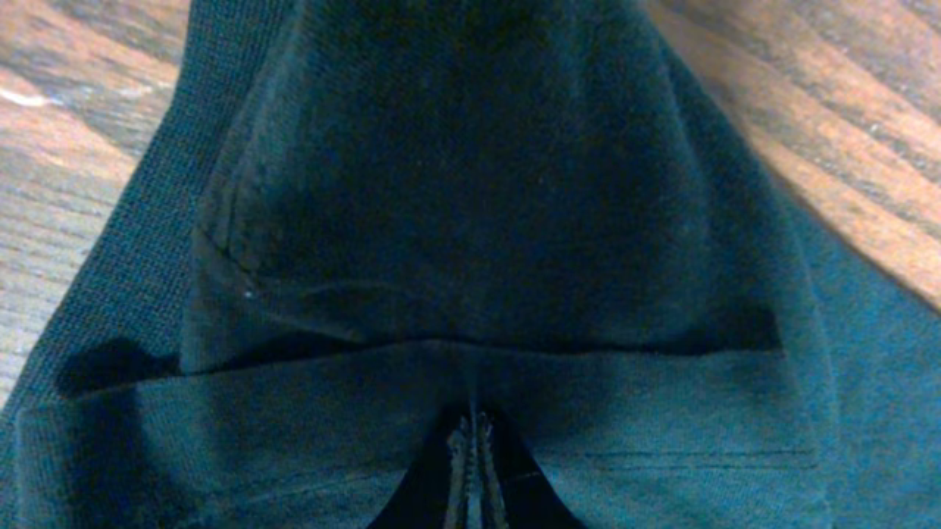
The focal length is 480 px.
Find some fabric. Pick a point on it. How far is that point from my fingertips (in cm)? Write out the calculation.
Where the fingertips would meet: pixel (469, 434), depth: about 9.5 cm
Fabric: pixel (456, 212), depth: about 8.6 cm
Forward = object depth - fingertip depth = 8.6 - 9.5 = -0.9 cm
Right of the fingertips: about -0.2 cm
Down from the fingertips: about -4.3 cm
Distance = sqrt(forward^2 + right^2 + down^2) = sqrt((-0.9)^2 + (-0.2)^2 + (-4.3)^2) = 4.4 cm
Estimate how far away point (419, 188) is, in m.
0.083
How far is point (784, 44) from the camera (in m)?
0.090
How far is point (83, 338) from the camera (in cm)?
7.8
